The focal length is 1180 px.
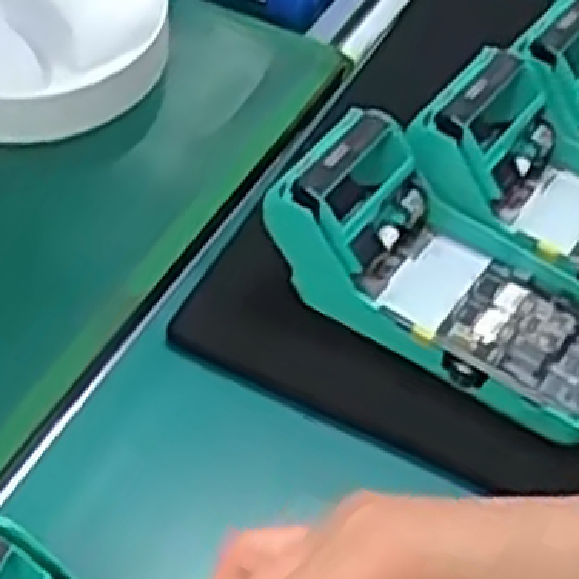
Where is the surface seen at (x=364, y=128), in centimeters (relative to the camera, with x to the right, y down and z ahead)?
(3.3, -7.2, 53.6)

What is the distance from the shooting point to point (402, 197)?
1.844 ft

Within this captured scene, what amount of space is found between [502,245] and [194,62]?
217mm

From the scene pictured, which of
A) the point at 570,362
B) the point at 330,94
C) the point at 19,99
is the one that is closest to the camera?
the point at 570,362

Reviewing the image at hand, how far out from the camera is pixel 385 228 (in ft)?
1.77

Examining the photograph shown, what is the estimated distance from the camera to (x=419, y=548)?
0.33 m

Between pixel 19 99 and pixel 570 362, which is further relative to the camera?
pixel 19 99

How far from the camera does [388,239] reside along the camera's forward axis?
1.778 ft

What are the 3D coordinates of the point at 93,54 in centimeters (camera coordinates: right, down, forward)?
(-10.8, -12.9, 64.2)

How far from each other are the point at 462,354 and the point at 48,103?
0.25 metres

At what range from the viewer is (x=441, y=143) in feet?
1.81

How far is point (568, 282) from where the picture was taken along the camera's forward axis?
1.822 feet

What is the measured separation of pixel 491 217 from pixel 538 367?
0.08m

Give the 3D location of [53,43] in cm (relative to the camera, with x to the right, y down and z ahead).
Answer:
(-13.2, -13.7, 65.1)

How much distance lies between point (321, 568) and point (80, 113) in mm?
362

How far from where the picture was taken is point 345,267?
0.52 metres

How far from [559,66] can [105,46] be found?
23.8 centimetres

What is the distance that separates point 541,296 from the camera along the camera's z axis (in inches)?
21.88

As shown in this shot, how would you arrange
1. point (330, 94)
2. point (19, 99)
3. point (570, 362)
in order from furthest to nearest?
point (330, 94)
point (19, 99)
point (570, 362)

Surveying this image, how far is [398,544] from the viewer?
331 mm

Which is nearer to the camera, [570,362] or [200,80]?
[570,362]

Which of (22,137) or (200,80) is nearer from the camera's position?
(22,137)

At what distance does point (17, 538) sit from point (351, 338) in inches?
7.84
